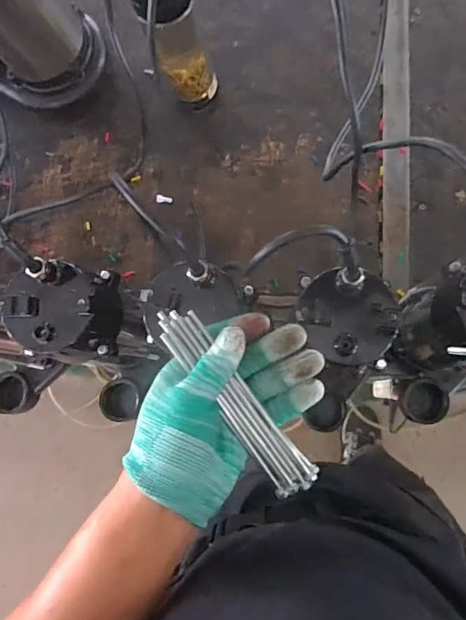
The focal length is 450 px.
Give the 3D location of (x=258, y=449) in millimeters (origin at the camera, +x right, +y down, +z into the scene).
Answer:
(19, 104, 334)

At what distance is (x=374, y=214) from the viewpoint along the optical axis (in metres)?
0.626

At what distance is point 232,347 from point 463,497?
1.211 m

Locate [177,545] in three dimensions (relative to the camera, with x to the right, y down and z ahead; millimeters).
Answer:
(-38, 162, 307)

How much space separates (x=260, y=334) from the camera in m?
0.340

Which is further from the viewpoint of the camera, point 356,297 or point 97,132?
point 97,132

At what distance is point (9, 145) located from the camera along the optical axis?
67.9 cm

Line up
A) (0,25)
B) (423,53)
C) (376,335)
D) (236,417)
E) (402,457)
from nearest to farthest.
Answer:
(236,417) → (376,335) → (0,25) → (423,53) → (402,457)

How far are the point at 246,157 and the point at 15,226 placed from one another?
0.356 metres

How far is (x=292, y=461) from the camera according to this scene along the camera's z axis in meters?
0.332

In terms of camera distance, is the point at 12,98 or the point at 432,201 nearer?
the point at 432,201

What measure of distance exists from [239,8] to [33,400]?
0.635m

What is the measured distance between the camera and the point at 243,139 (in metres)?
0.660

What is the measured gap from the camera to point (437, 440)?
4.144ft

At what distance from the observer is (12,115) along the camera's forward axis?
68.1 centimetres

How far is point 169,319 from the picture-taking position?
341 millimetres

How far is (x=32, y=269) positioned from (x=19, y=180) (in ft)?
1.196

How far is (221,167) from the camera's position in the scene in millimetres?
661

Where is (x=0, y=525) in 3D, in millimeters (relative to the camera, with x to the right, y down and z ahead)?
(-949, 886, 1885)

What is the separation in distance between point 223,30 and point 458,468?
3.964 feet

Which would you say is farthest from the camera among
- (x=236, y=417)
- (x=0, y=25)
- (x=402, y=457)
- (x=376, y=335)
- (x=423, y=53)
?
(x=402, y=457)

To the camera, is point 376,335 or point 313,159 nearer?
point 376,335

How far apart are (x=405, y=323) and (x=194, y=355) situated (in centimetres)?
32.9
